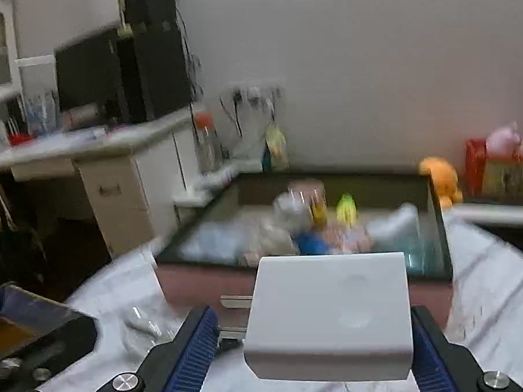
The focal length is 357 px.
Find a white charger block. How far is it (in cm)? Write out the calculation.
Location: (330, 317)
Edge pixels: (248, 321), (410, 316)
Apparent size = sqrt((410 - 248)^2 + (321 - 316)^2) = 162 px
Actual size: about 4.8 cm
Depth = focal length * actual size / apparent size = 357 * 4.8 / 162 = 10.6 cm
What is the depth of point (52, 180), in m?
1.959
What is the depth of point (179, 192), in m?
1.307
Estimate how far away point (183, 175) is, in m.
1.331
